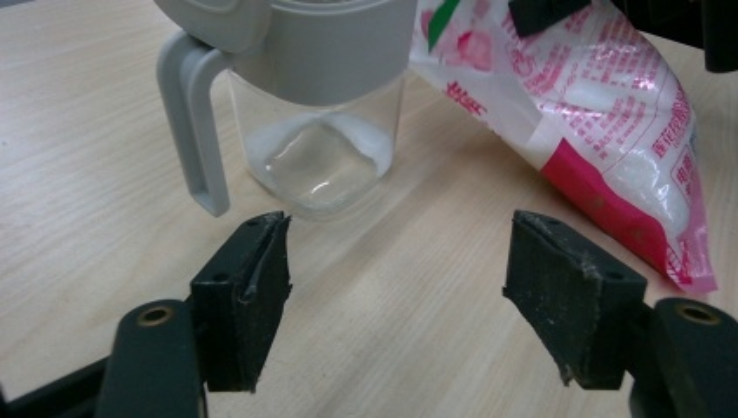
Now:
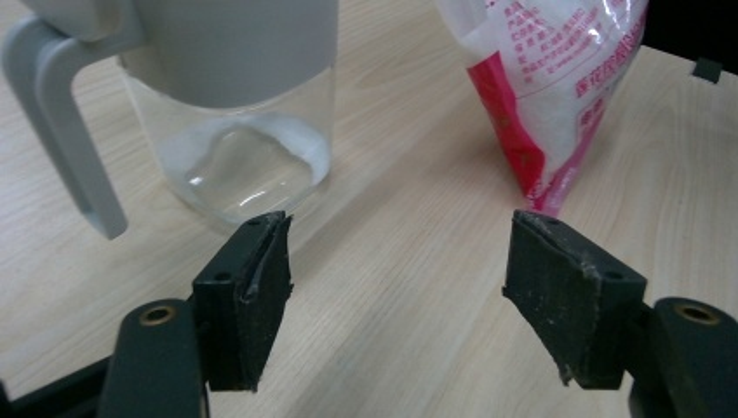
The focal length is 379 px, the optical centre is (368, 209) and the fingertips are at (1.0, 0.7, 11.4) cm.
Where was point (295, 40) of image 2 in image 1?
[378, 52]
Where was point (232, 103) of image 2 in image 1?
[324, 102]
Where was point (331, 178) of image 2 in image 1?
[393, 171]
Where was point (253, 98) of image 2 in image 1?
[336, 99]
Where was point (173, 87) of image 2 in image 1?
[277, 87]
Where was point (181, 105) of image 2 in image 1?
[281, 101]
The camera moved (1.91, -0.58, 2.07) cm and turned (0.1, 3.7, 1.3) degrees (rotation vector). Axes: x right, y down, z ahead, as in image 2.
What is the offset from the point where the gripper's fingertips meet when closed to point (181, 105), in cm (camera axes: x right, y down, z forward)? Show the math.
Match in image 1: (281, 101)
Lens distortion: small
With the camera's turn undone = (281, 101) rotated by (-0.1, -3.7, -1.3) degrees = (252, 102)
Disparity in x = 252 - 181 = 71 px
Pixels from centre = 252 - 368 = -116 px
Depth = (focal length · move right - pixels from centre · move ahead) / disparity = (379 · 1.91 - (-116) · 2.07) / 71 = (723.89 - (-240.12)) / 71 = 964.01 / 71 = 13.6 cm
Right of the camera = (x - centre x) · depth / focal length = (181 - 368) · 13.6 / 379 = -6.7 cm
Down from the camera = (y - centre y) · depth / focal length = (105 - 209) · 13.6 / 379 = -3.7 cm
From the fingertips = (right, down, depth) - fingertips = (-6.7, -3.7, 13.6) - (1.0, 0.7, 11.4) = (-7.7, -4.4, 2.2) cm
Between the fingers? no
